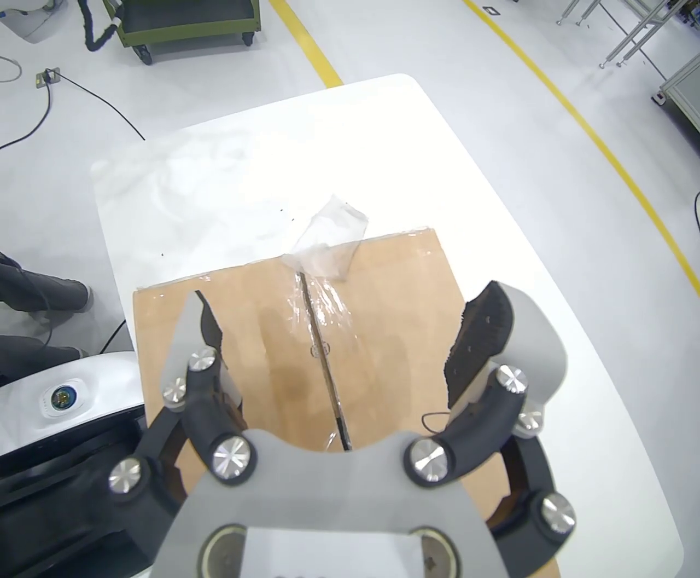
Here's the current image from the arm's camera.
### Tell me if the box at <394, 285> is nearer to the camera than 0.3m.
Yes

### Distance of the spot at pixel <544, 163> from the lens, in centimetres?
136.5

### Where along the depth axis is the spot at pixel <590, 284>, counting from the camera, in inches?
46.1

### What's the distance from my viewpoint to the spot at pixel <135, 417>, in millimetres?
590

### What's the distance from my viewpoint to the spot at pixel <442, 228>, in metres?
0.406

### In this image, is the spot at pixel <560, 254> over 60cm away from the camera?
Yes

